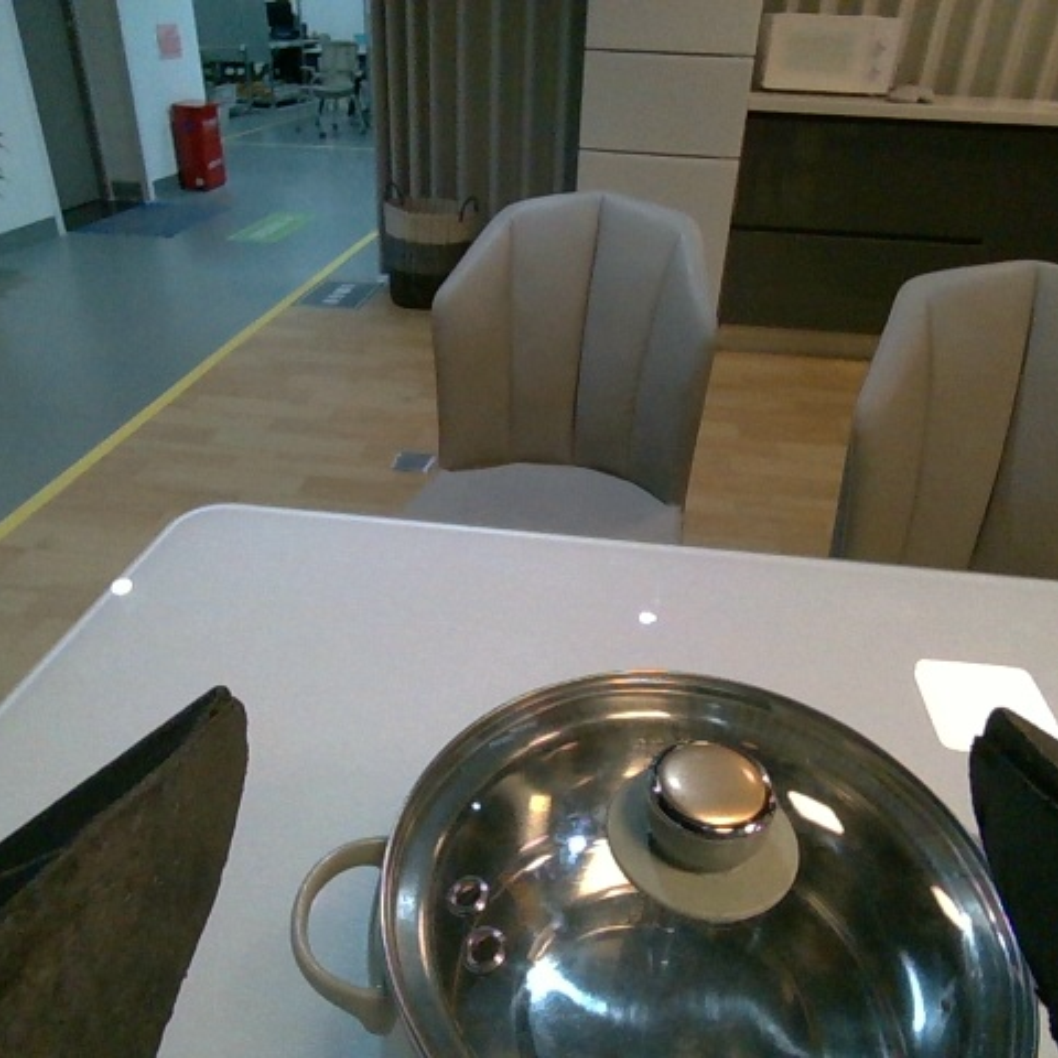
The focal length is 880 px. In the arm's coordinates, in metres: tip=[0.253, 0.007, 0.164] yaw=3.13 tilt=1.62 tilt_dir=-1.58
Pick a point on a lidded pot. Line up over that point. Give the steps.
Lidded pot: at (402, 907)
Going straight down, the gripper lands: below the picture
Offset right in the picture: about -0.051 m
Offset up in the picture: about 0.154 m
Picture right, in the arm's axes = (cos(yaw), sin(yaw)) = (cos(3.13), sin(3.13)) = (-1.000, 0.012)
Picture up, in the arm's axes = (-sin(yaw), cos(yaw)) = (-0.012, -1.000)
Move = offset right * picture right + offset up * picture up = -0.051 * (-1.000, 0.012) + 0.154 * (-0.012, -1.000) = (0.049, -0.155) m
Goal = tip + move = (0.253, 0.007) + (0.049, -0.155) = (0.302, -0.148) m
Length of the move = sqrt(0.049^2 + (-0.155)^2) = 0.163 m
Lined up to begin with (within 0.02 m)? 0.163 >= 0.02, so no
